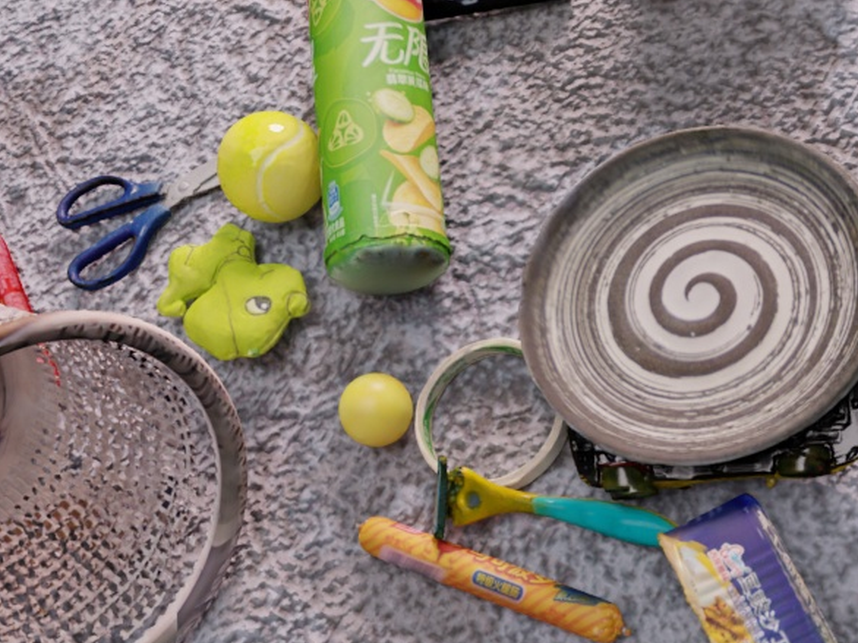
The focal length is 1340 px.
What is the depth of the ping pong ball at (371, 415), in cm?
73.1
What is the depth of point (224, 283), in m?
0.78
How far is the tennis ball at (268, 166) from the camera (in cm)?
79.9
